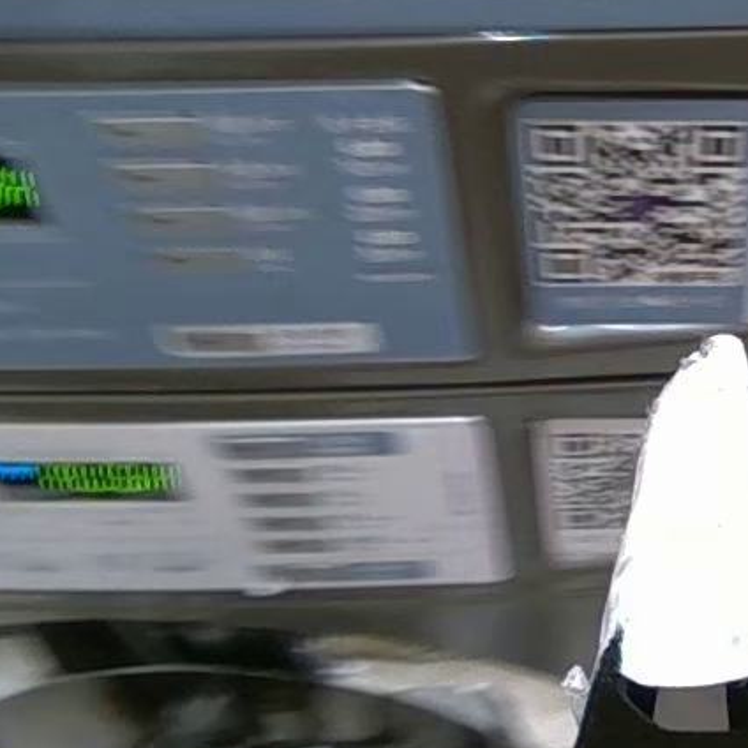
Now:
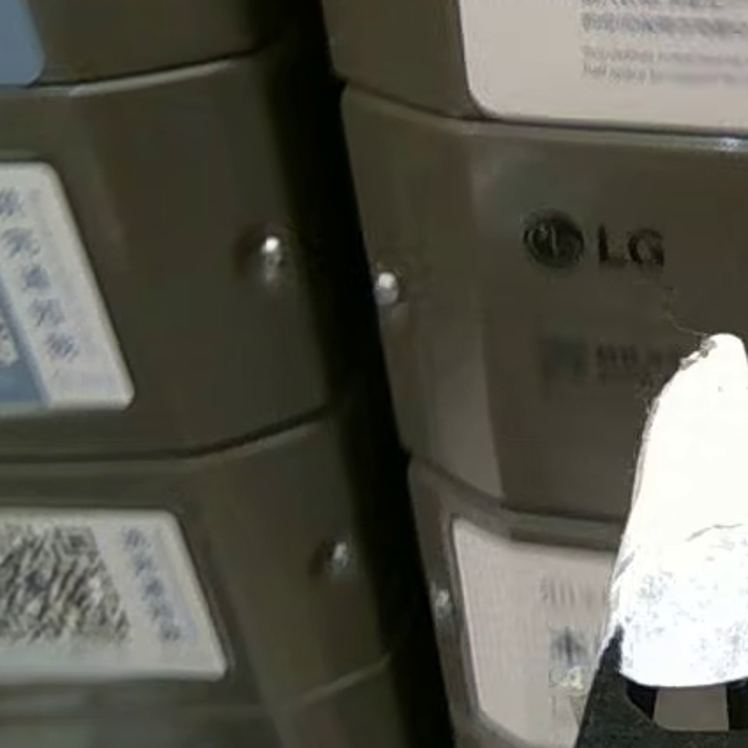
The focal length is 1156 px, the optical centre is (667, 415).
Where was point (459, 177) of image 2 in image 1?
out of view
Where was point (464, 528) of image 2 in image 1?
out of view
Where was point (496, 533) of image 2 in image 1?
out of view
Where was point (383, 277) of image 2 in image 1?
out of view
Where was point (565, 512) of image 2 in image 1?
out of view
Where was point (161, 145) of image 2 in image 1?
out of view
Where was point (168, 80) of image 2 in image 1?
out of view
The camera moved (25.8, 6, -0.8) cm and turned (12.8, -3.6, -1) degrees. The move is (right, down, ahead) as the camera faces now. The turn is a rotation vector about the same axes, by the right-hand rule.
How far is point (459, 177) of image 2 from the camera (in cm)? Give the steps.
In image 1: out of view, so can't triangulate
Depth ≈ 30.9 cm
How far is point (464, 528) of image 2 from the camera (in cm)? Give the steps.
In image 1: out of view, so can't triangulate
Depth ≈ 39.7 cm
